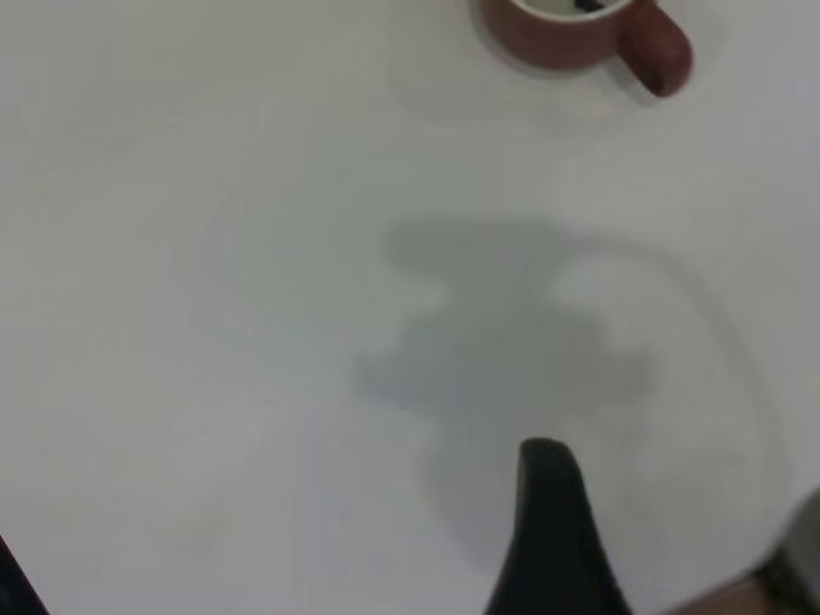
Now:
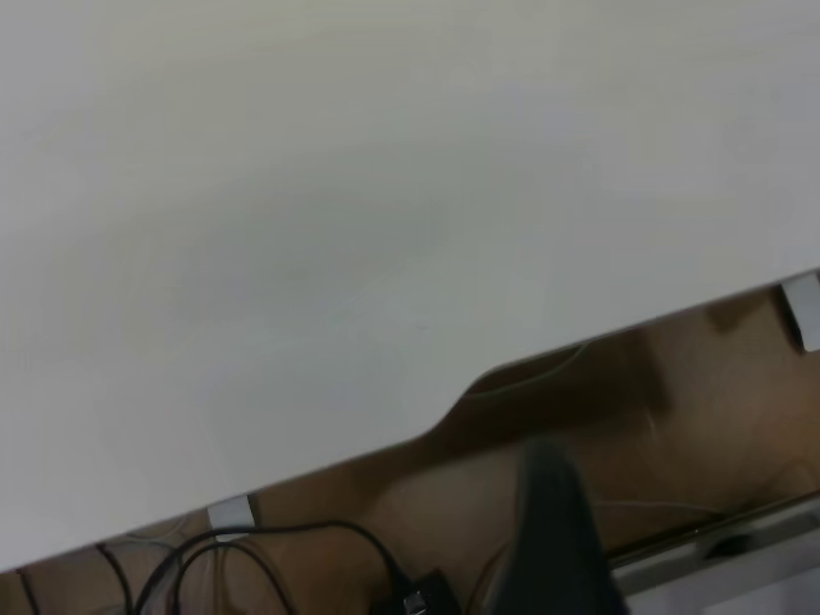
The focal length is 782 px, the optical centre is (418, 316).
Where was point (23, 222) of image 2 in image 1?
[291, 429]
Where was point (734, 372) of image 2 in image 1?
out of view
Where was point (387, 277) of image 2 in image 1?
[675, 412]
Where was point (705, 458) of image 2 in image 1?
out of view
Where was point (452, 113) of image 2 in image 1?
[712, 205]
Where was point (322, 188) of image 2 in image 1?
[580, 329]
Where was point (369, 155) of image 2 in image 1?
[624, 279]
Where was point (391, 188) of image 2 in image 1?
[657, 312]
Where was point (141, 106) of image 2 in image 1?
[365, 281]
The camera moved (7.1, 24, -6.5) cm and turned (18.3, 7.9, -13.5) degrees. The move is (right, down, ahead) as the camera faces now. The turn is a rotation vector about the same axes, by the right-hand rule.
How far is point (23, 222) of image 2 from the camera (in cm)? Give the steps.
Same point in image 1: (291, 429)
Lens distortion: small
Without the rotation = (291, 429) rotated by (-18.3, -7.9, 13.5) degrees = (100, 661)
Disparity in y = 661 - 222 = 439 px
Pixels from centre = 661 - 316 = 345 px
Depth = (focal length × move down - pixels from centre × move ahead) / disparity = (782 × 24 - 345 × (-6.5)) / 439 = (18768 - (-2242.5)) / 439 = 21010.5 / 439 = 47.9 cm
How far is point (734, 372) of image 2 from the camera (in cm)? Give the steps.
Same point in image 1: out of view, so can't triangulate
Depth ≈ 128.8 cm
